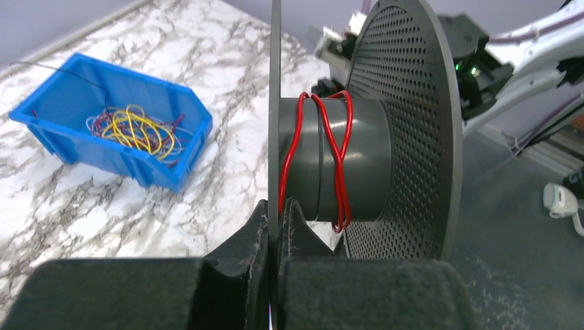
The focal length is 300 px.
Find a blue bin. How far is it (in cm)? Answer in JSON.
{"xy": [65, 101], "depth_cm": 48.9}
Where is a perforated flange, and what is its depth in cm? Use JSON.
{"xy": [402, 75], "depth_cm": 14.6}
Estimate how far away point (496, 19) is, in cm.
61.0
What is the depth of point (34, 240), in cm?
43.8
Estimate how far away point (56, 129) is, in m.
0.416
